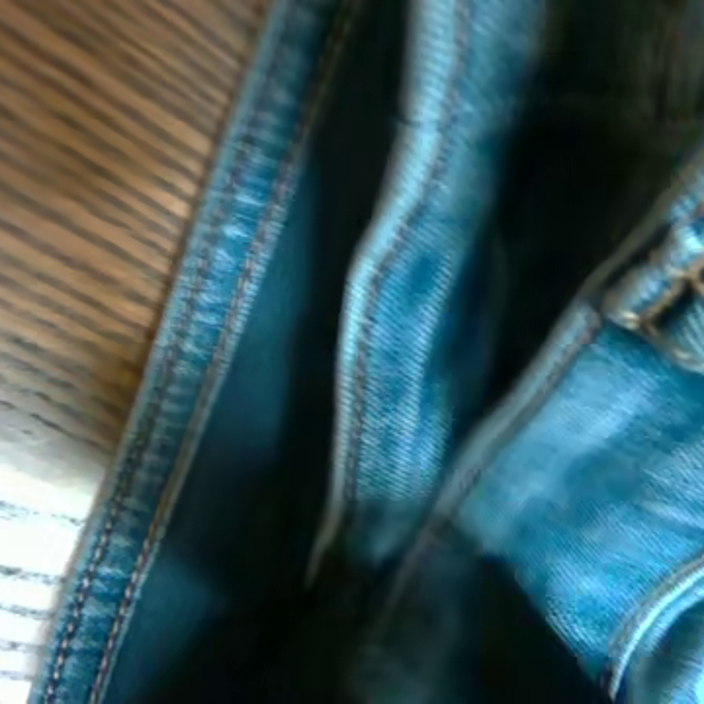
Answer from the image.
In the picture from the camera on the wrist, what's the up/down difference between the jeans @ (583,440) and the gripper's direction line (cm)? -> up: 2 cm
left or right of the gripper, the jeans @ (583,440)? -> right
